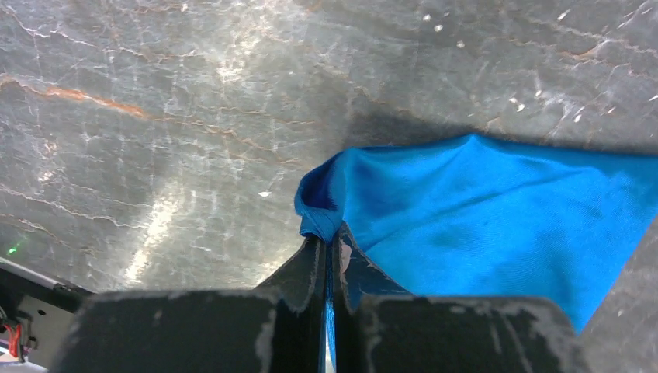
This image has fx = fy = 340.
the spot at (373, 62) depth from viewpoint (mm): 167
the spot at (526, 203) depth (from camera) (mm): 198
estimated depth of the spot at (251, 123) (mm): 187
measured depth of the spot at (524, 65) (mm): 164
